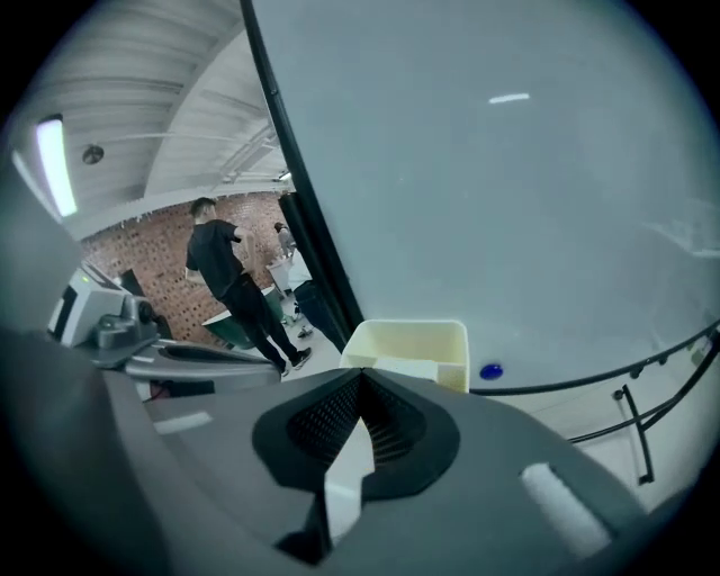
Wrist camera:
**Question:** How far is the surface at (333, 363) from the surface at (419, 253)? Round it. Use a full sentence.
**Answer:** Taking depth into account, the surface at (333, 363) and the surface at (419, 253) are 61 inches apart.

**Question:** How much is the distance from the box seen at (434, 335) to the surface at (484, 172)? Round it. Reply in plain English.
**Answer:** Straight-line distance, the box seen at (434, 335) to the surface at (484, 172): 6 inches.

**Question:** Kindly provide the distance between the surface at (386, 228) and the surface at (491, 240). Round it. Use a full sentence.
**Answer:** The Euclidean distance from the surface at (386, 228) to the surface at (491, 240) measures 3 inches.

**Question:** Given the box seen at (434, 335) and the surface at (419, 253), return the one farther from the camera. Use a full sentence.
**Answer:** Ranking the box seen at (434, 335) and the surface at (419, 253) by depth, the farther comes out as the box seen at (434, 335).

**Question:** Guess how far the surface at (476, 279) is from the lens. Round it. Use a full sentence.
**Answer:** In this image, the depth of the surface at (476, 279) is roughly 5 inches.

